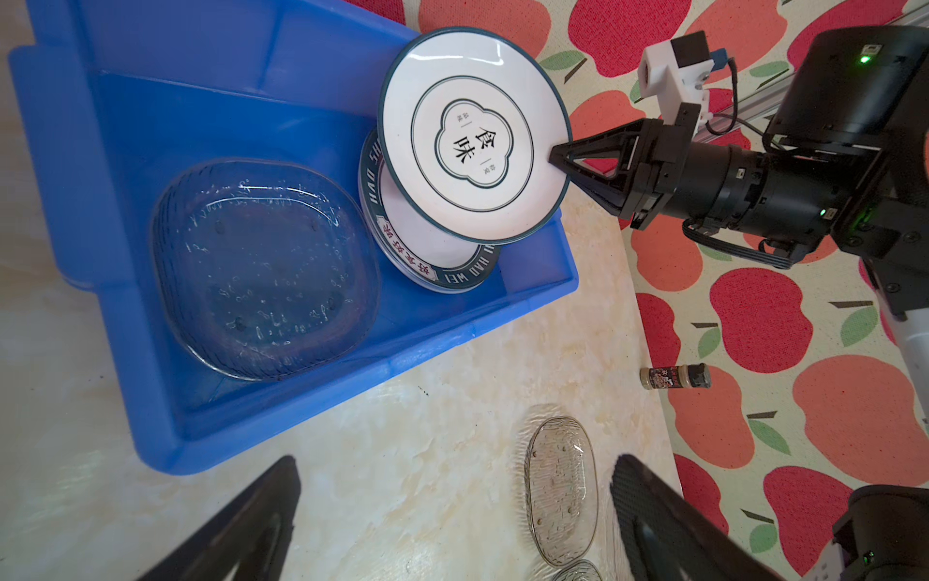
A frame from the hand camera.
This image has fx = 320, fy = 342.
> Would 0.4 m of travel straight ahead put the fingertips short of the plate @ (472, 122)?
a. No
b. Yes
a
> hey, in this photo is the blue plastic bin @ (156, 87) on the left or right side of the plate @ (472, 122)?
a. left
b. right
a
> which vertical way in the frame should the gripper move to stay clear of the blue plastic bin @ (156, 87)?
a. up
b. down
b
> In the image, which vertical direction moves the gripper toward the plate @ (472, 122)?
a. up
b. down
a
